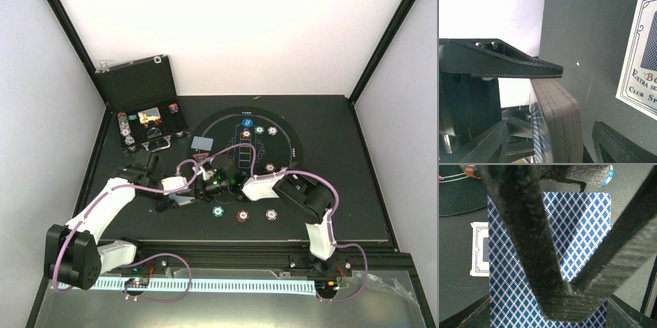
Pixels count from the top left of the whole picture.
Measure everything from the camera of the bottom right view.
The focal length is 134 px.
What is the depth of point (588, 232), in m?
0.07
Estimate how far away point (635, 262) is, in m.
0.04
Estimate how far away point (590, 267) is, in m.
0.04
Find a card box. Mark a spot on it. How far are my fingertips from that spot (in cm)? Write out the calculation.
Where the fingertips would meet: at (549, 293), depth ≈ 9.6 cm
Card box: at (480, 249), depth ≈ 15.6 cm
Forward = object depth − fingertip depth = 15.6 − 9.6 = 6.0 cm
Right of the fingertips ≈ -8.0 cm
Down from the fingertips ≈ -3.0 cm
Total distance = √(forward² + right² + down²) = √(6.0² + (-8.0)² + (-3.0)²) = 10.4 cm
